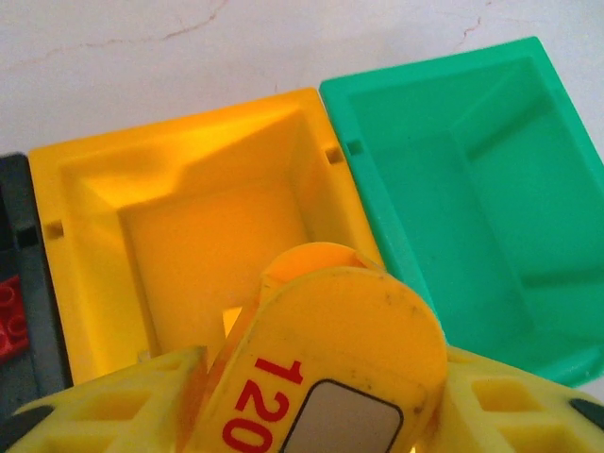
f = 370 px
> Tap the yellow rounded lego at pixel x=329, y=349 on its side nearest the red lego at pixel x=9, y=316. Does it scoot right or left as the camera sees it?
right
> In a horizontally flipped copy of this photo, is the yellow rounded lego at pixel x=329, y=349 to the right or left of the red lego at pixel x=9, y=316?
left
